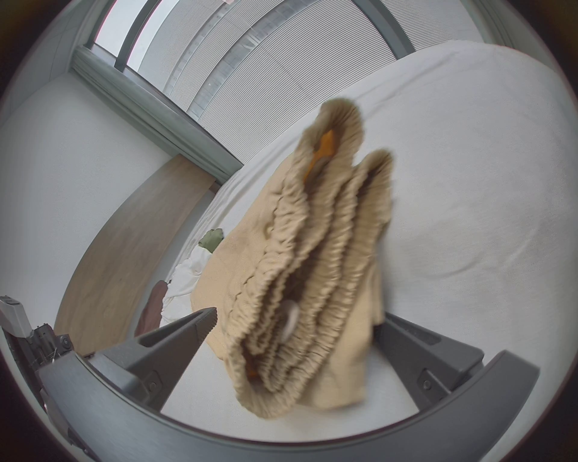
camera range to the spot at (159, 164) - 94.2 cm
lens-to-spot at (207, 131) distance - 100.1 cm
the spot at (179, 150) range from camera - 98.7 cm
